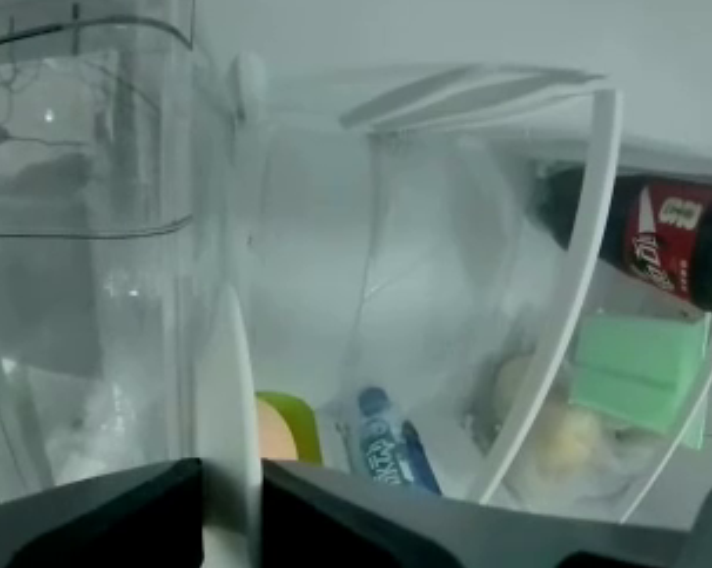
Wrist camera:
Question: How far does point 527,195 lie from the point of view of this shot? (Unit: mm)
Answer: about 463mm

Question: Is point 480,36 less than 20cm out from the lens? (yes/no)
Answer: yes

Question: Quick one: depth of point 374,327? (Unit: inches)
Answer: about 18.6in

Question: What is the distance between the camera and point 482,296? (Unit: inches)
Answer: about 19.6in

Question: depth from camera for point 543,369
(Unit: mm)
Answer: about 174mm

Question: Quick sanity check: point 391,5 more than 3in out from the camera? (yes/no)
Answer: yes

